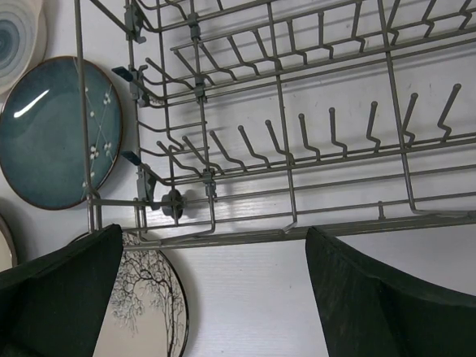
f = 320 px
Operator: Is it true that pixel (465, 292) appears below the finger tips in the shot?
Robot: Yes.
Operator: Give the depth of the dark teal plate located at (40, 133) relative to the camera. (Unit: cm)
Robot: 46.1 cm.
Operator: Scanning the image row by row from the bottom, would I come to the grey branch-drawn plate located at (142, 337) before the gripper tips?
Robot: Yes.
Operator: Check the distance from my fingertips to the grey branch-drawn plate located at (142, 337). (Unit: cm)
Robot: 32.7 cm.
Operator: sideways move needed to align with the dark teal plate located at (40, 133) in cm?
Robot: 26.5 cm to the left.
